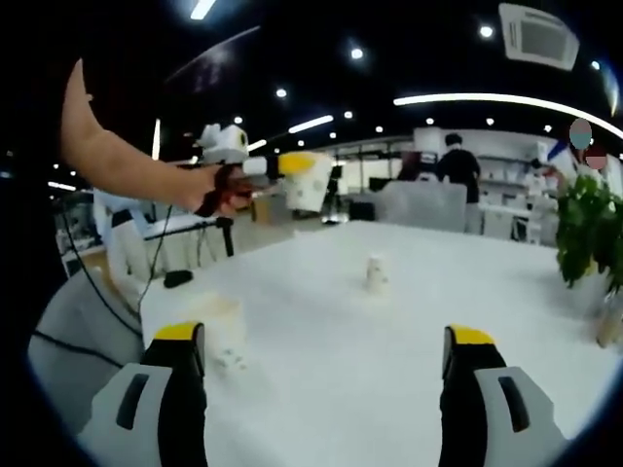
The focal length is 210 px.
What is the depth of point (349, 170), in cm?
605.5
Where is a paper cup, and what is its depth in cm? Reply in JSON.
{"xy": [306, 189], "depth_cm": 29.1}
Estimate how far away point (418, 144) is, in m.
4.441
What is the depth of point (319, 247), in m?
0.786
